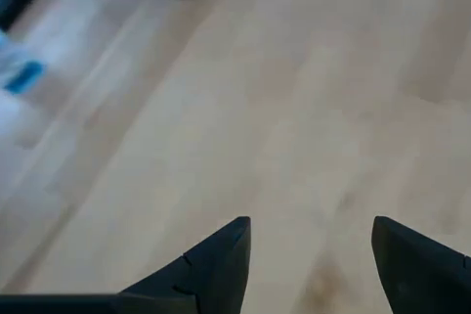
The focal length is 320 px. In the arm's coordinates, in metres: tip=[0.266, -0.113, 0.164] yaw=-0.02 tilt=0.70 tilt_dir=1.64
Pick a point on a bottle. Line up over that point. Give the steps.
Bottle: at (0, 62)
Where the gripper would land: (310, 270)
Error right in the picture ≈ -0.325 m
Error up in the picture ≈ 0.216 m
Picture right, in the arm's axes = (cos(yaw), sin(yaw)) = (cos(-0.02), sin(-0.02)) = (1.000, -0.020)
Picture up, in the arm's axes = (-sin(yaw), cos(yaw)) = (0.020, 1.000)
Move = error right · picture right + error up · picture up = -0.325 · (1.000, -0.020) + 0.216 · (0.020, 1.000) = (-0.321, 0.223) m
New position = tip + move = (0.266, -0.113) + (-0.321, 0.223) = (-0.055, 0.110) m
Length of the move = √((-0.321)² + 0.223²) = 0.391 m
Lined up already (within 0.02 m)? 0.391 ≥ 0.02, so no
